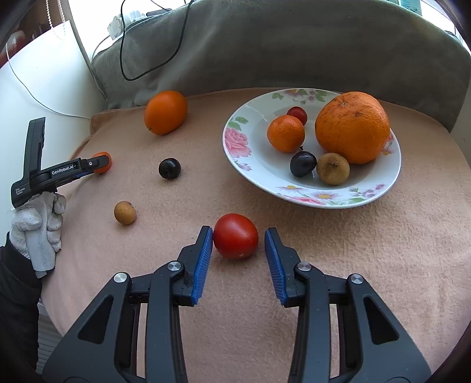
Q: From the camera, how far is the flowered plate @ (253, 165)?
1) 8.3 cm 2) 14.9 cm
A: 2)
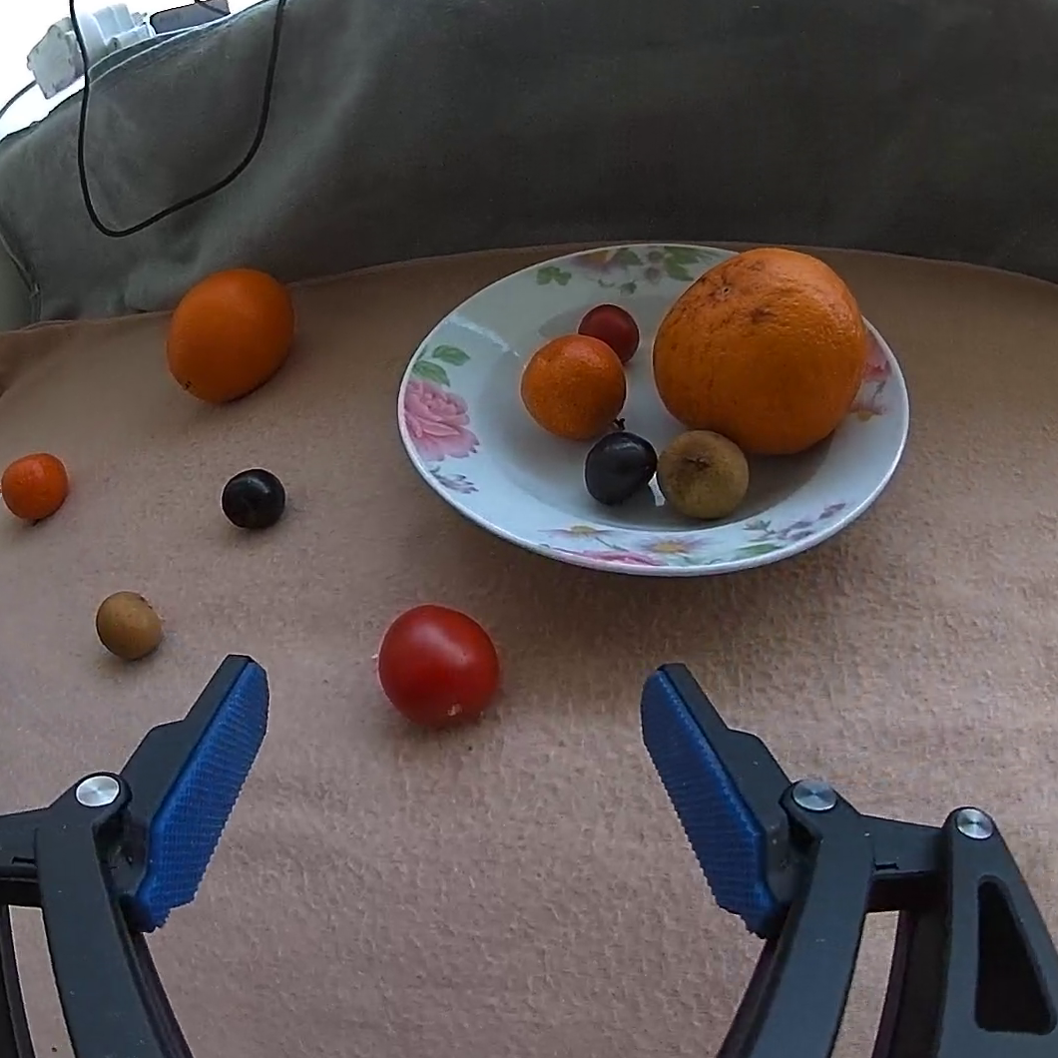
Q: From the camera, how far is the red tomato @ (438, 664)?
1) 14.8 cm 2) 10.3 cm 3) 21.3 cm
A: 1)
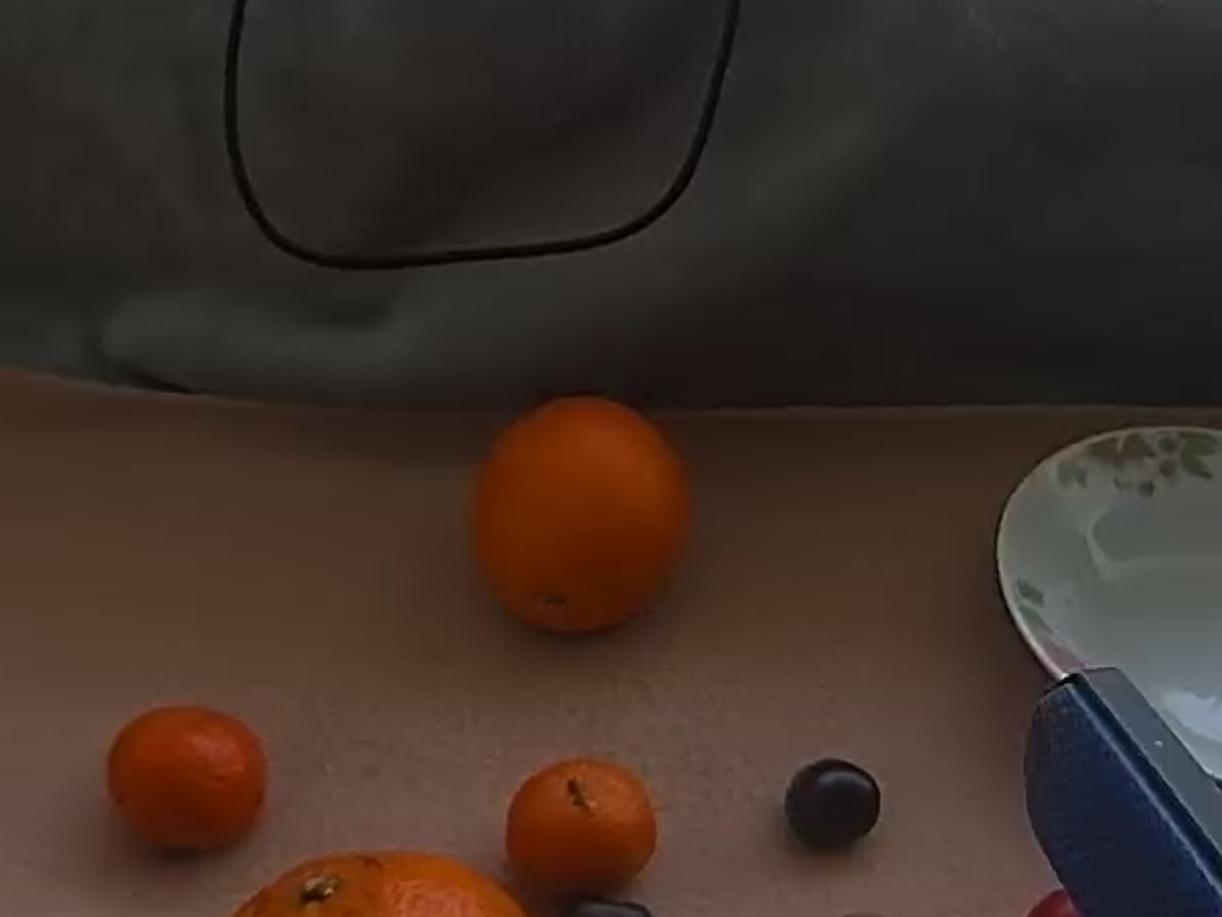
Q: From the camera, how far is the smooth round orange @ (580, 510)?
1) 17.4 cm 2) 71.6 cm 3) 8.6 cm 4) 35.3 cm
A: 4)
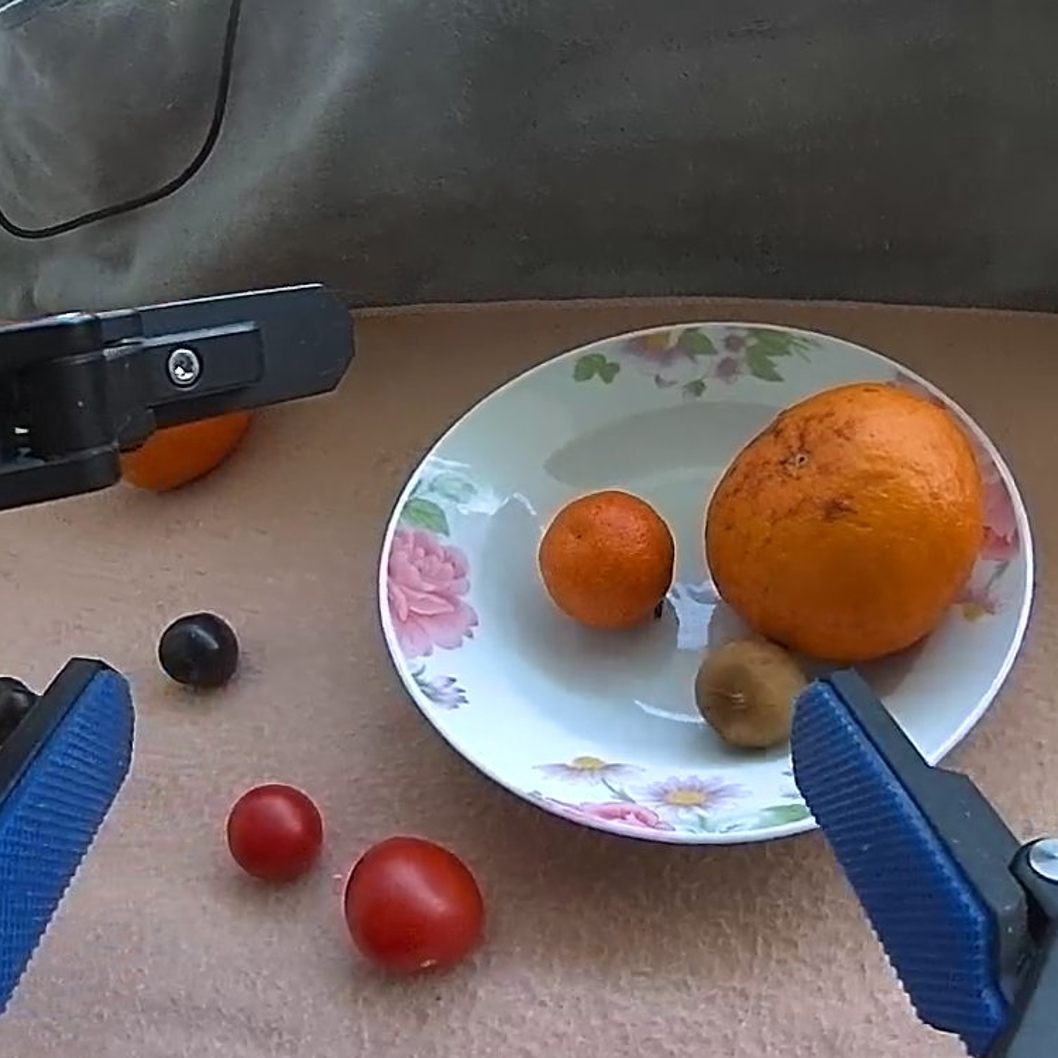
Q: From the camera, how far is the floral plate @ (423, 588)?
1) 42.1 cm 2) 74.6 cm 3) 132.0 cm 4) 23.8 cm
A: 4)
